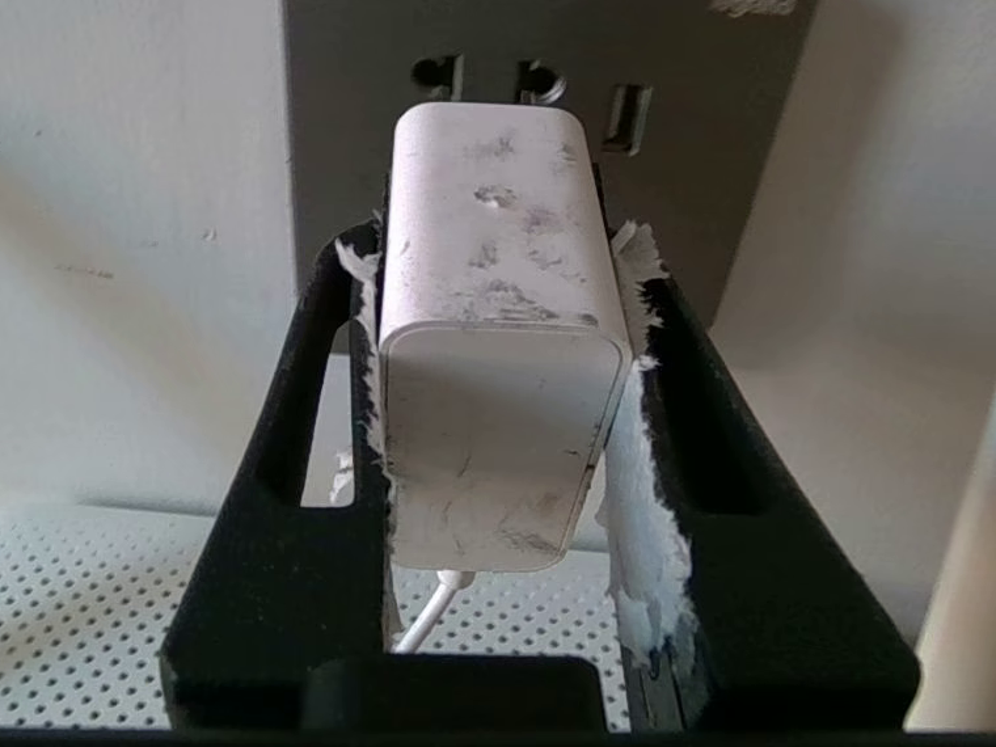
Tell me which of the wall socket and the adapter sits nearer to the lens. The adapter.
how wide the adapter is? 2.8 centimetres.
How long is the adapter at its longest point? 6.7 centimetres.
What's the camera's distance to the router? 21.6 centimetres.
